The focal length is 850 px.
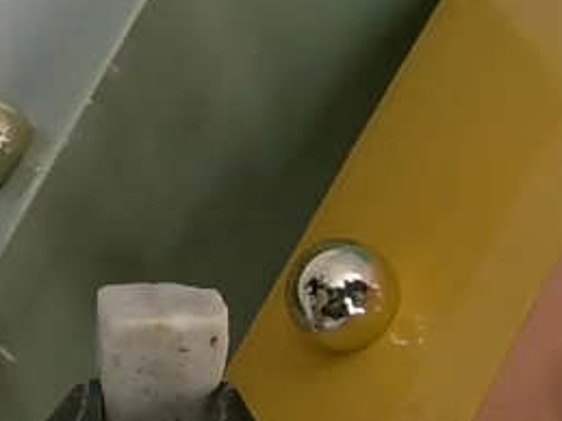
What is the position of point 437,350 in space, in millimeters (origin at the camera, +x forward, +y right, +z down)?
(163, 29, 27)

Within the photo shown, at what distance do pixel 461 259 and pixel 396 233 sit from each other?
0.072 ft

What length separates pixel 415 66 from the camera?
0.221m

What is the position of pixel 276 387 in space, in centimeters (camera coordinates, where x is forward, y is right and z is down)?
(18.9, -0.1, 4.0)

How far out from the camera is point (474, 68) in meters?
0.202

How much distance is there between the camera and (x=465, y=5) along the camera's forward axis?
220mm

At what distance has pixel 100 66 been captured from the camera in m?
0.198

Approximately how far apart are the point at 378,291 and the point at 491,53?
0.209 feet

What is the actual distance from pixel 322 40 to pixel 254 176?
0.132 ft

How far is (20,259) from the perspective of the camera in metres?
0.190

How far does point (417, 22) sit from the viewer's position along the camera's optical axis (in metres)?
0.243

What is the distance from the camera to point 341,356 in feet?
0.592

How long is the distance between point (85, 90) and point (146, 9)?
2.4 centimetres

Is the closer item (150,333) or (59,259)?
(150,333)

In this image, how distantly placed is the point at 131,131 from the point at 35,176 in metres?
0.026

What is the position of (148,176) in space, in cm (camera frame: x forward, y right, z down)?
(20.6, -3.2, -0.8)

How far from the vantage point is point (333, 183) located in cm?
22.0

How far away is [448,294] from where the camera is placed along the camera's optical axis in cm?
16.9
